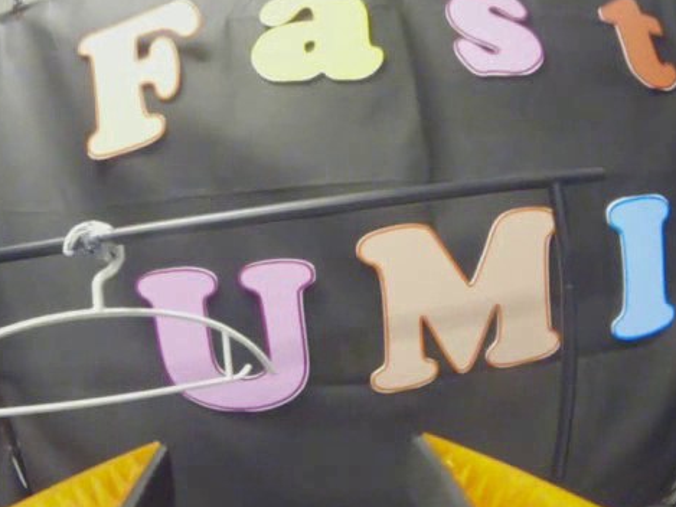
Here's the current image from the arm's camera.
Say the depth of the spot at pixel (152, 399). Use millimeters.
732

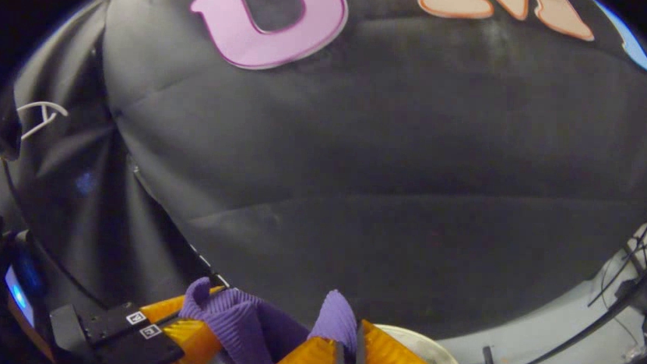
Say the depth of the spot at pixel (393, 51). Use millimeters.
296

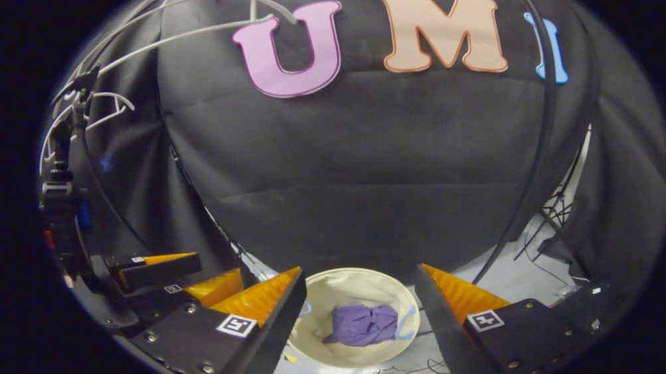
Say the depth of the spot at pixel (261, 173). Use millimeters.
620

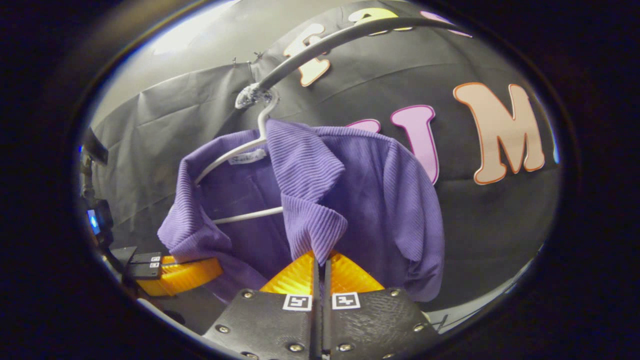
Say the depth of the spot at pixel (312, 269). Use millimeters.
99

